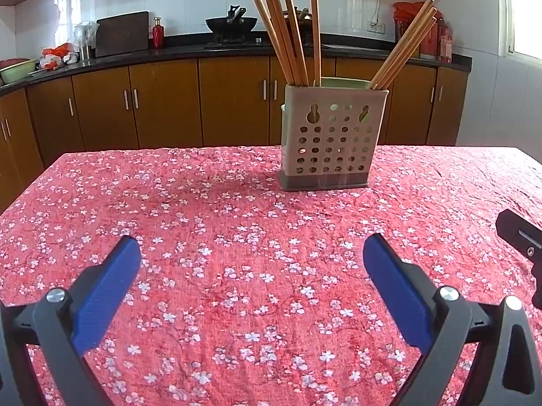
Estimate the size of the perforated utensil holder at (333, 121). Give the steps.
True size ≈ 15.3 cm
Edges: (331, 189), (335, 78)
Size in the image = √((335 − 331)² + (189 − 78)²) = 111 px
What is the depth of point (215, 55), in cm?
130.5
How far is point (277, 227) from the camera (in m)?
0.295
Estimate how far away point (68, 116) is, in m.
1.325
